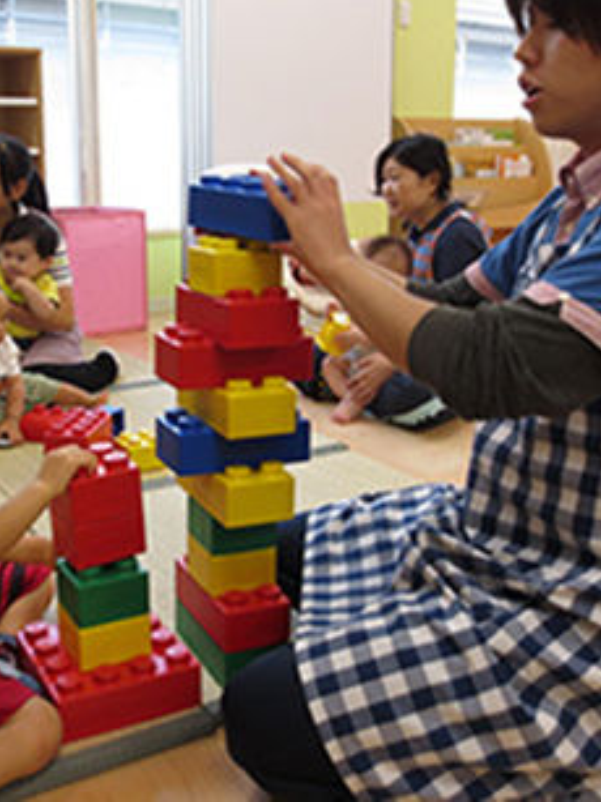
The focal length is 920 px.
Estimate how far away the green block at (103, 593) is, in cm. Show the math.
Endpoints: (57, 593), (149, 593)
True size ≈ 12.6 cm
Apparent size = 149 − 57 = 92 px
Distance from the camera = focal length × true size / apparent size = 920 × 12.6 / 92 = 126.0 cm
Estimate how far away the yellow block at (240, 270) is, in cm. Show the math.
Endpoints: (186, 266), (282, 266)
True size ≈ 13.1 cm
Apparent size = 282 − 186 = 96 px
Distance from the camera = focal length × true size / apparent size = 920 × 13.1 / 96 = 125.5 cm
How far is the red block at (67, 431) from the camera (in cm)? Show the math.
Endpoints: (22, 431), (113, 423)
True size ≈ 16.5 cm
Apparent size = √((113 − 22)² + (431 − 423)²) = 91 px
Distance from the camera = focal length × true size / apparent size = 920 × 16.5 / 91 = 166.8 cm
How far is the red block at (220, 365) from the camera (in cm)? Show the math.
Endpoints: (153, 356), (313, 364)
True size ≈ 21.9 cm
Apparent size = √((313 − 153)² + (364 − 356)²) = 160 px
Distance from the camera = focal length × true size / apparent size = 920 × 21.9 / 160 = 125.9 cm
